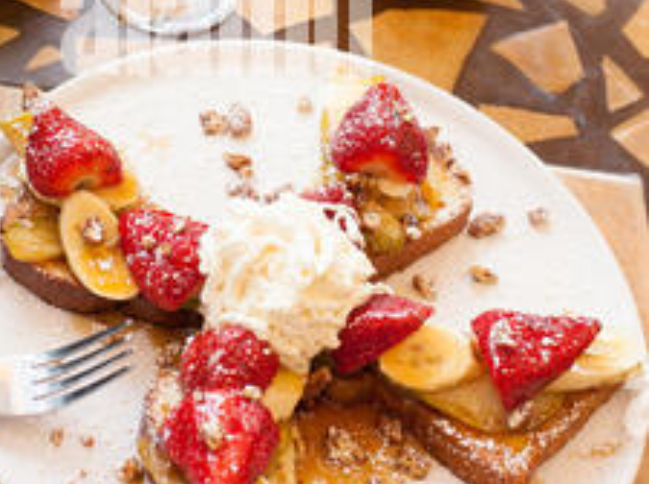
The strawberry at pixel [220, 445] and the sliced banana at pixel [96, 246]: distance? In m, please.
About 0.101 meters
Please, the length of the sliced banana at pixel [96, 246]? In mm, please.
About 42 millimeters
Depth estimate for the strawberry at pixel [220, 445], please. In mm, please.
About 704 millimeters
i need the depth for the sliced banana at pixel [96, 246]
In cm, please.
About 77.1 centimeters
